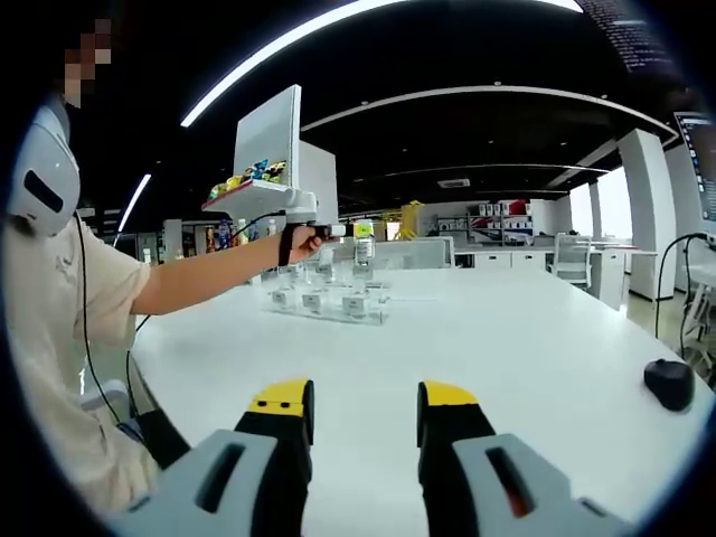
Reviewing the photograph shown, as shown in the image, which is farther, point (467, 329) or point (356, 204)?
point (356, 204)

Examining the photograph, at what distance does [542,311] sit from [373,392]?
40.8 centimetres

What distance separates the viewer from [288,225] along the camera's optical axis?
18.03 inches

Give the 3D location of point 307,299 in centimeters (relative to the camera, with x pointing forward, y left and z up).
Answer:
(53.6, 13.8, -6.9)

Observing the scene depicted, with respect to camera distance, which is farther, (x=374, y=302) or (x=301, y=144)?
(x=301, y=144)

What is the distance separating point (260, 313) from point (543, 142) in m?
4.756

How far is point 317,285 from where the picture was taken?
1.793 feet

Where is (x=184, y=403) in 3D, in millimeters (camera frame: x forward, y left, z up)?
(182, 216, -159)

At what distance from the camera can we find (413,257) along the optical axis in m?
1.309

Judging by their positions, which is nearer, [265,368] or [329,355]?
[265,368]

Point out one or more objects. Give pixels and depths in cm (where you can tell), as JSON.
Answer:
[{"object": "person", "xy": [57, 324]}, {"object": "clear reagent rack", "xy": [327, 304]}, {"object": "bottle", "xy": [364, 248], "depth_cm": 52.5}, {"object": "black mouse", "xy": [671, 383]}]

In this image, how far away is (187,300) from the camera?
0.325 metres

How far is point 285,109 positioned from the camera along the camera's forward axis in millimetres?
1275

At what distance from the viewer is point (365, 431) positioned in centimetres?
17.5

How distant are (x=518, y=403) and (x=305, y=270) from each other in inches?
21.26

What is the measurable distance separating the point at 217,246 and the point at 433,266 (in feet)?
4.618

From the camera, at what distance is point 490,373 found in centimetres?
23.8

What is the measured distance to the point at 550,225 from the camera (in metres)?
4.098
